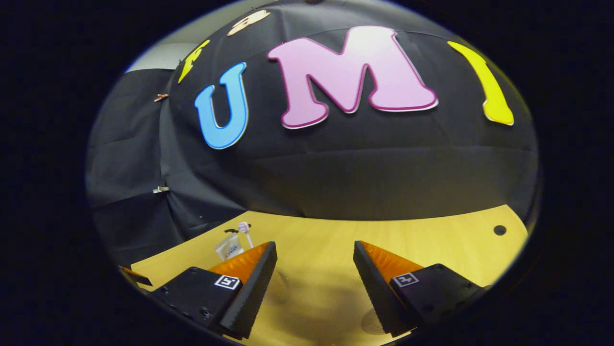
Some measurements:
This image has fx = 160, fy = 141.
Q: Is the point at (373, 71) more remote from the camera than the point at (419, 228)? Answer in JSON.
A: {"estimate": false}
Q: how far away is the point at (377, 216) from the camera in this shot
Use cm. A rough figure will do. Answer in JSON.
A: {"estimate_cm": 40}
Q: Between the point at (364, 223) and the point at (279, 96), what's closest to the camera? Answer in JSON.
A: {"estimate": "point at (279, 96)"}
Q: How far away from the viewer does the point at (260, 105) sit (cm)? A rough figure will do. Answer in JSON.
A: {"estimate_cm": 37}
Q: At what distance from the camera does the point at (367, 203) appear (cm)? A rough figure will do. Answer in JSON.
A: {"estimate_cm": 40}
